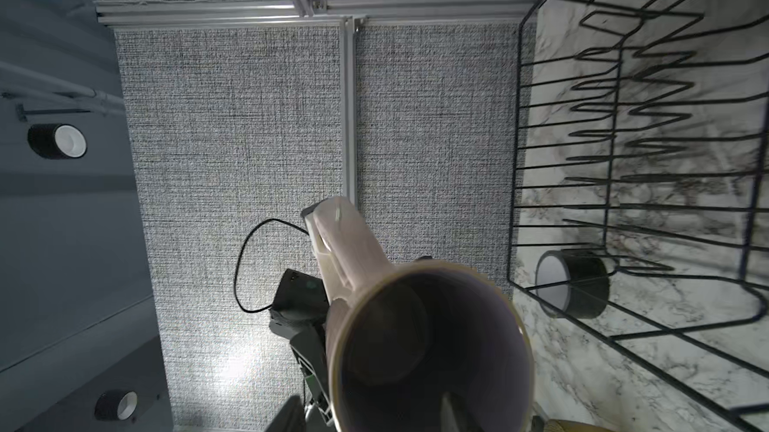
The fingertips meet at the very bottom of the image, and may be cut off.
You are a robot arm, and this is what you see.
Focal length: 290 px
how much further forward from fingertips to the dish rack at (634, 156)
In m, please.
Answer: 0.306
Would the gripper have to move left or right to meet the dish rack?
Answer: right
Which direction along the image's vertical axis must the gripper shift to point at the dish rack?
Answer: up
